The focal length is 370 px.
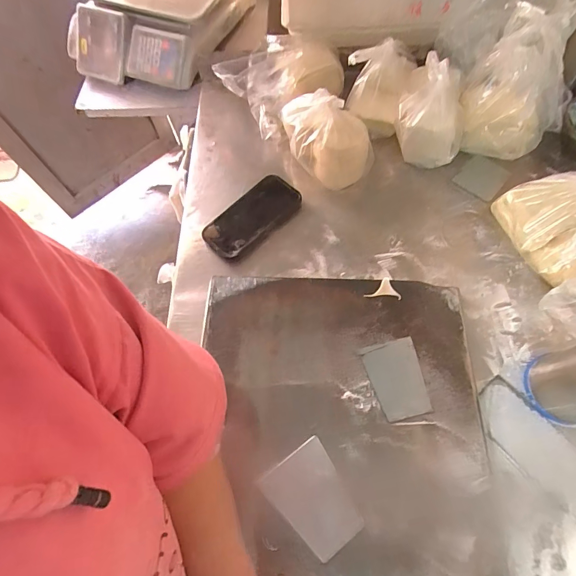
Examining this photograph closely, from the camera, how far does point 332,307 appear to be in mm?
533

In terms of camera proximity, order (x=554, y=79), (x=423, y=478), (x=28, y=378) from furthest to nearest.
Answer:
(x=554, y=79), (x=423, y=478), (x=28, y=378)

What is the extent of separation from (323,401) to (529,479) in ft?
0.87

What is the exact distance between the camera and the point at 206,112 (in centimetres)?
78.1

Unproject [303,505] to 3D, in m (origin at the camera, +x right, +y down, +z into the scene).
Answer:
(0.017, 0.248, 0.423)

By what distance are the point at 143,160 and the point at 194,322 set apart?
1.34 metres

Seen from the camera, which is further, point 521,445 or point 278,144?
point 278,144

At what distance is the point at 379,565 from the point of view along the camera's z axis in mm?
397

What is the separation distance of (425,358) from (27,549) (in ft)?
1.49

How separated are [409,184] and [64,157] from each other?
136.8 centimetres

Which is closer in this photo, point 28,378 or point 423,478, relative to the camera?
point 28,378

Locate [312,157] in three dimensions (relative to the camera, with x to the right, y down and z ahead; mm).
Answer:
(42, -221, 628)

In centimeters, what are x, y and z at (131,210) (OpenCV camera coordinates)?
(-70.3, -34.8, 166.2)

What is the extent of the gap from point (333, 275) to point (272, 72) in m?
0.42

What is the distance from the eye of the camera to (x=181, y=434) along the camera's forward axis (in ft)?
0.90

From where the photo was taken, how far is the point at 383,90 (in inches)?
25.89

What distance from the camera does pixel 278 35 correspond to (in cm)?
69.8

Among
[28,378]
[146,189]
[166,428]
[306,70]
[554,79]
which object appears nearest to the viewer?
[28,378]

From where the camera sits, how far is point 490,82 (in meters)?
0.59

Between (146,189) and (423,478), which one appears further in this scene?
(146,189)

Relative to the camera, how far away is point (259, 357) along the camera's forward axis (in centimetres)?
50.3

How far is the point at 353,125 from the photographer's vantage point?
1.911 ft

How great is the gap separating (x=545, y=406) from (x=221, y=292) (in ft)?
1.52
